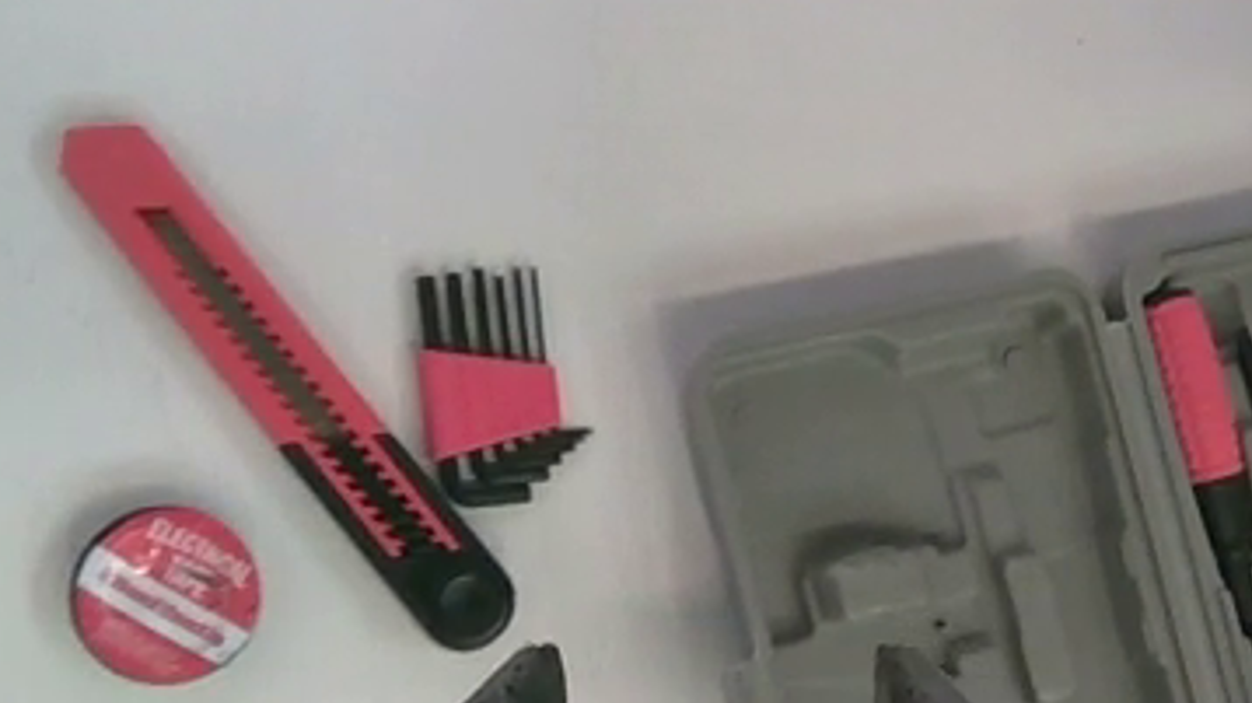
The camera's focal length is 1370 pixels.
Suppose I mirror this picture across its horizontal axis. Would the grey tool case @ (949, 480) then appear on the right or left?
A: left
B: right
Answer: B: right
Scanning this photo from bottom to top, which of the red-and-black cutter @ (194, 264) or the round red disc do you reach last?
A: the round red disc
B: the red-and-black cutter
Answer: B: the red-and-black cutter
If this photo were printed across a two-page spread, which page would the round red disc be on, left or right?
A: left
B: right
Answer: A: left
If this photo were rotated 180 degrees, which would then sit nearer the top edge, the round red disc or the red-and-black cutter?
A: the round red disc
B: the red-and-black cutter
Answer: A: the round red disc
